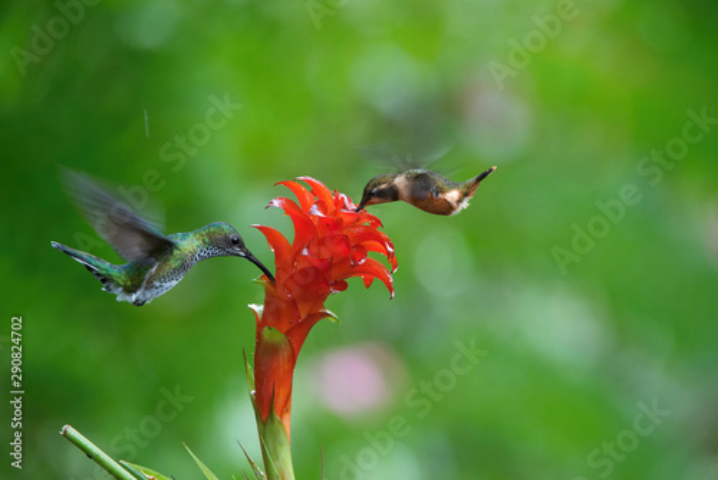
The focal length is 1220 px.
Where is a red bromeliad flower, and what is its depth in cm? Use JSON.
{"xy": [309, 283], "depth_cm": 52.3}
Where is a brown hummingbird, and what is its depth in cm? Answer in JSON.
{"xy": [422, 190], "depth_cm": 60.4}
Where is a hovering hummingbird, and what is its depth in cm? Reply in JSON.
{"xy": [144, 246], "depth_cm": 55.2}
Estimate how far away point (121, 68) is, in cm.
72.6
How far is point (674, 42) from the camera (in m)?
0.824
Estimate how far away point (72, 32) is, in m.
0.712
